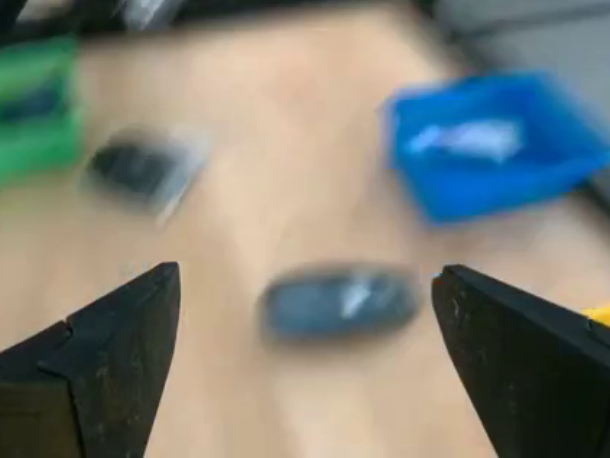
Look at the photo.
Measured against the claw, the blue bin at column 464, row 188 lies right.
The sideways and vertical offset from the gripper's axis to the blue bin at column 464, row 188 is 0.14 m right and 0.06 m down.
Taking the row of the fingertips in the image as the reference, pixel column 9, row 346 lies below it.
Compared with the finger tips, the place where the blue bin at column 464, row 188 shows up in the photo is higher.
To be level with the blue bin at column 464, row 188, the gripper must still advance 0.23 m.
